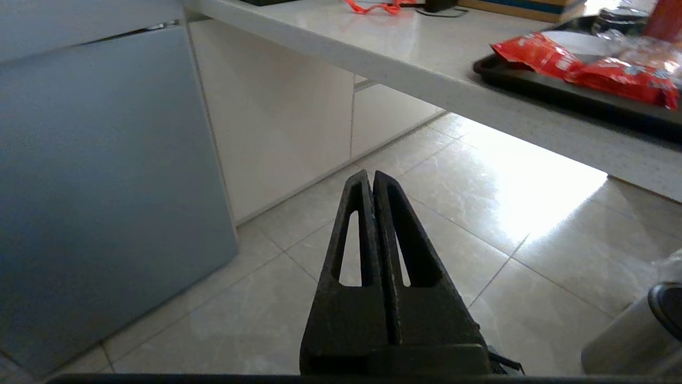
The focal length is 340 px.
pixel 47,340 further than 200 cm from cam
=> no
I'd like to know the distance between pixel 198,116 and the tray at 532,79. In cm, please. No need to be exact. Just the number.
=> 73
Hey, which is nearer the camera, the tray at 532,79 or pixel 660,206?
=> tray at 532,79
